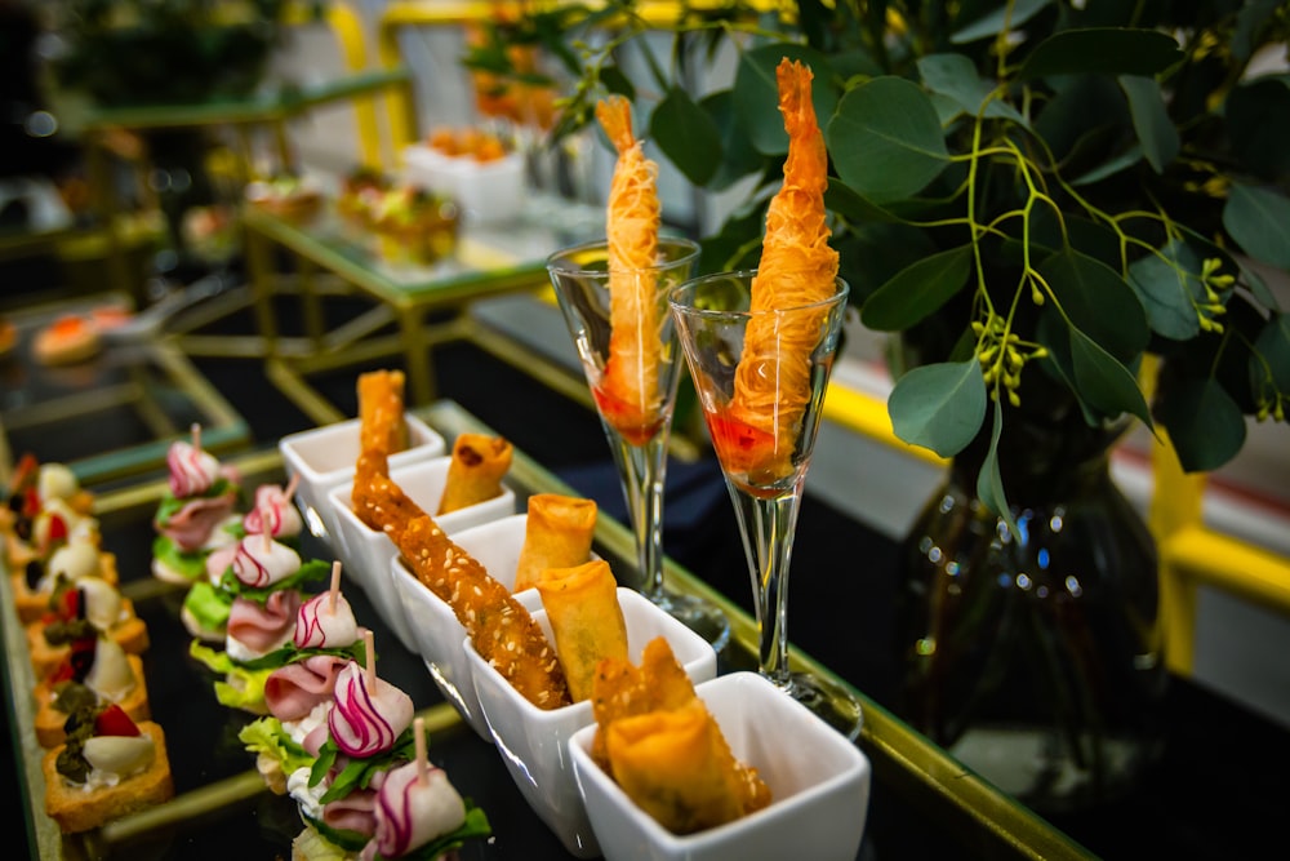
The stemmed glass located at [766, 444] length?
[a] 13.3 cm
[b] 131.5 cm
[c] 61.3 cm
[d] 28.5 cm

a

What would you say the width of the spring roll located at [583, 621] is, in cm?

2.0 cm

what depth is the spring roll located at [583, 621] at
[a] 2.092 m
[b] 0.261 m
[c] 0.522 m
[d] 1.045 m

c

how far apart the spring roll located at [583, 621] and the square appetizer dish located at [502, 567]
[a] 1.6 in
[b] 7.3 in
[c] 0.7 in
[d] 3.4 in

d

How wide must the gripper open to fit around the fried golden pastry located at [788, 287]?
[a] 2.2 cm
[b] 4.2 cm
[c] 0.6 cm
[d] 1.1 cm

a

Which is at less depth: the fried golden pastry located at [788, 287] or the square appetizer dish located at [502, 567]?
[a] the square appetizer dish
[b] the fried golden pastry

b

